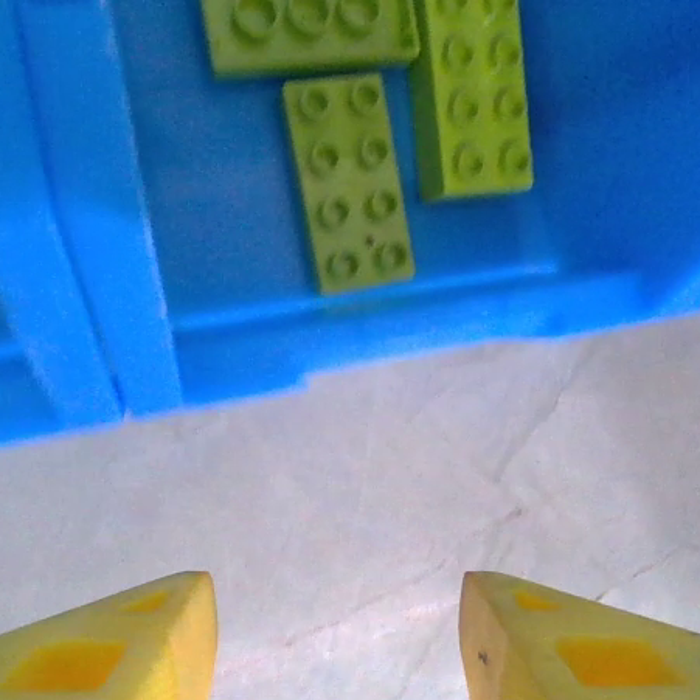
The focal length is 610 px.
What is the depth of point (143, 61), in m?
0.177
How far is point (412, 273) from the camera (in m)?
0.195
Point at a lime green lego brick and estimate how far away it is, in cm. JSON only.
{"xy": [256, 38], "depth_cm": 17.4}
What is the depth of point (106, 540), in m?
0.188
